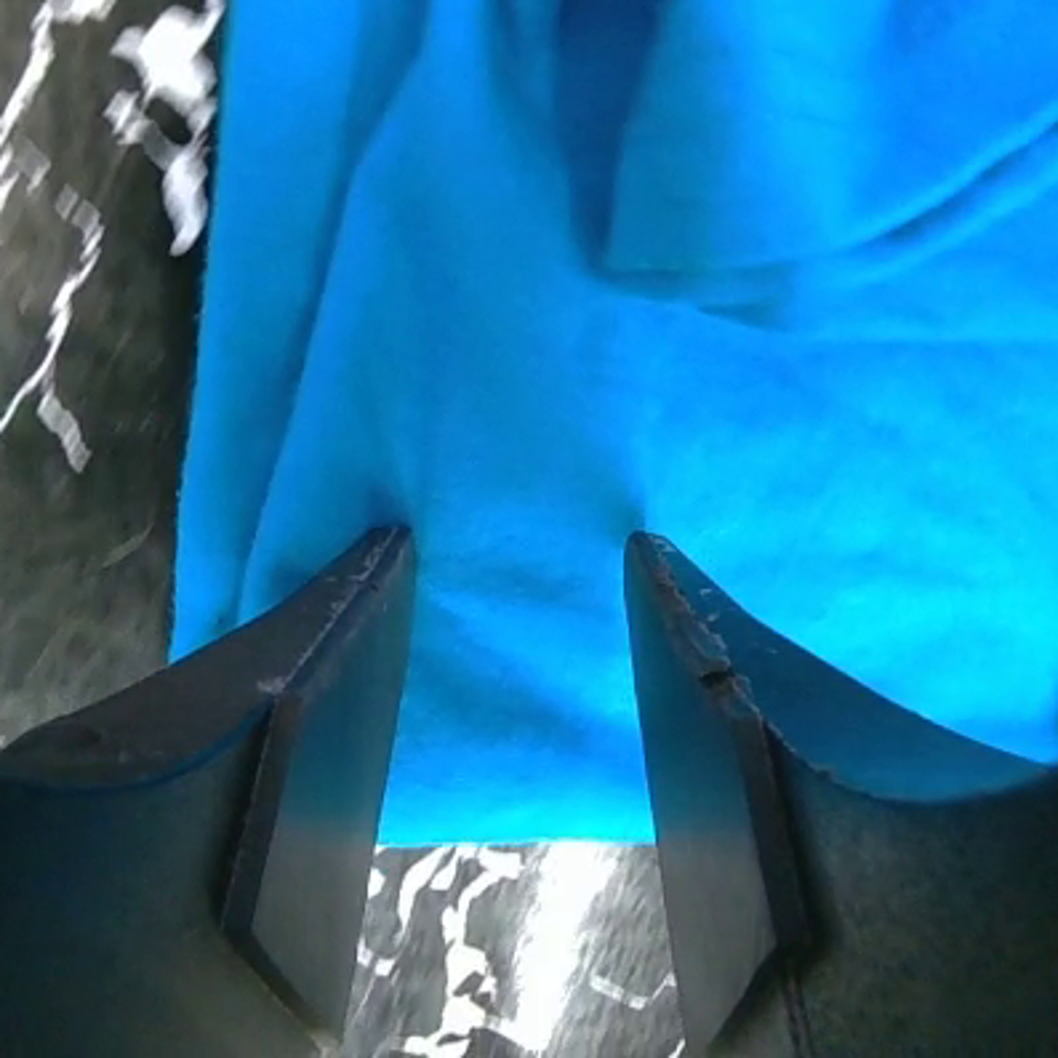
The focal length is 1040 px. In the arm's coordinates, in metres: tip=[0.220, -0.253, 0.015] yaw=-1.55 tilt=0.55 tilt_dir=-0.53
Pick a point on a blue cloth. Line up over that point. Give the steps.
Blue cloth: at (832, 182)
Going straight down, the gripper lands at: (501, 555)
Error right in the picture ≈ 0.047 m
Error up in the picture ≈ 0.052 m
Picture right, in the arm's axes = (cos(yaw), sin(yaw)) = (cos(-1.55), sin(-1.55)) = (0.021, -1.000)
Picture up, in the arm's axes = (-sin(yaw), cos(yaw)) = (1.000, 0.021)
Move = error right × picture right + error up × picture up = 0.047 × (0.021, -1.000) + 0.052 × (1.000, 0.021) = (0.053, -0.046) m
Target = tip + move = (0.220, -0.253) + (0.053, -0.046) = (0.273, -0.299) m
Length of the move = √(0.053² + (-0.046)²) = 0.070 m
Already lined up (within 0.02 m)? 0.070 ≥ 0.02, so no
